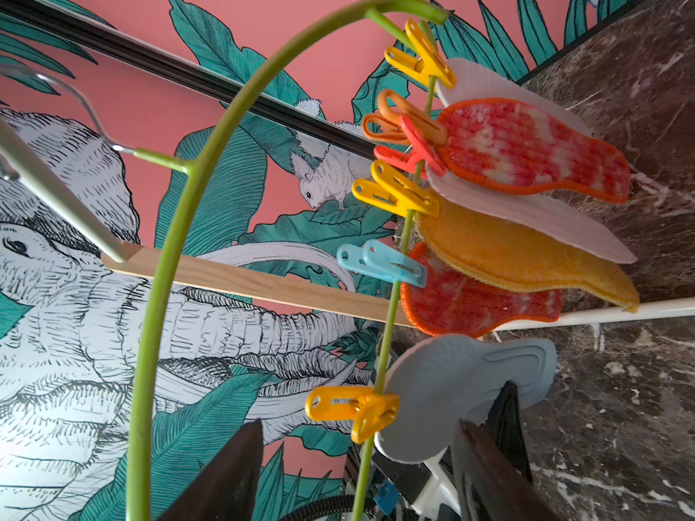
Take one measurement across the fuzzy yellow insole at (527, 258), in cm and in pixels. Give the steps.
True size ≈ 4.5 cm
Opposite edges: (515, 291), (538, 231)
Size in pixels = √((538 − 515)² + (291 − 231)²) = 64 px
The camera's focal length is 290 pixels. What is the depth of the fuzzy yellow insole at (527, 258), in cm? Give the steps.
Depth = focal length × true size / size in pixels = 290 × 4.5 / 64 = 20.4 cm
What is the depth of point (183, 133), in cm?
63.0
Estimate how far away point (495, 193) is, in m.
0.198
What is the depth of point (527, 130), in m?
0.220
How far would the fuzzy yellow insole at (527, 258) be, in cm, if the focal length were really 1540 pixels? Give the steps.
Depth = focal length × true size / size in pixels = 1540 × 4.5 / 64 = 108.3 cm
